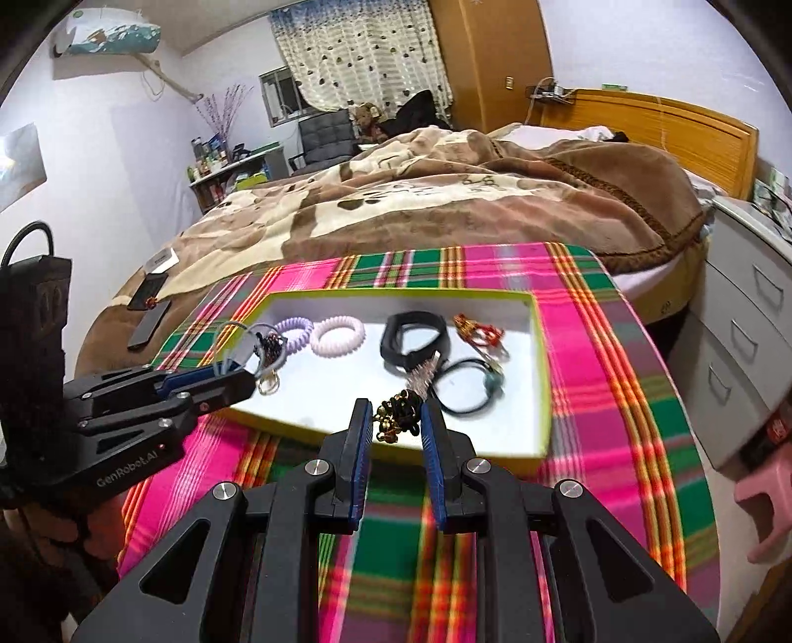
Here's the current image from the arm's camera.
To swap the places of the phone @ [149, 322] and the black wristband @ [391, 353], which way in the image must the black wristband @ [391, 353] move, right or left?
Left.

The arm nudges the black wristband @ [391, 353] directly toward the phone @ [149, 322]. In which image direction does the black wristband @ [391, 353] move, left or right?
Left.

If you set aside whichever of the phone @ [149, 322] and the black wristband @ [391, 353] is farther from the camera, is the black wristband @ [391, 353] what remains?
Yes.

